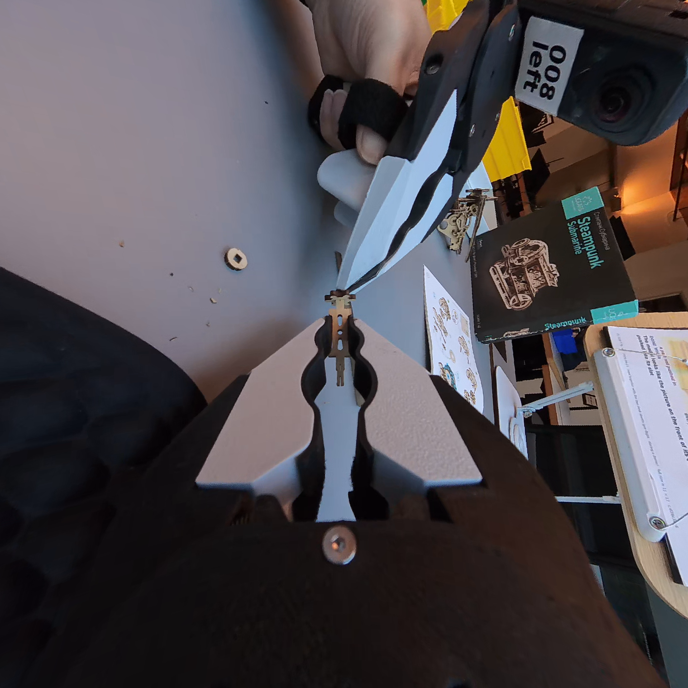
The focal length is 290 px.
Q1. Please tell me the depth of the small round wooden washer at (236, 258) as seen from the camera.
A1. Approximately 0.137 m.

Q2. How much farther from the camera is the partly built wooden model at (461, 219) than point (530, 43)?
A2. Close to 0.217 m.

Q3. Can you tell how far the dark kit box at (551, 268) is from the camera?
A3. That's 0.387 m.

Q4. What's the depth to point (325, 449)?
A4. The camera is 0.159 m from point (325, 449).

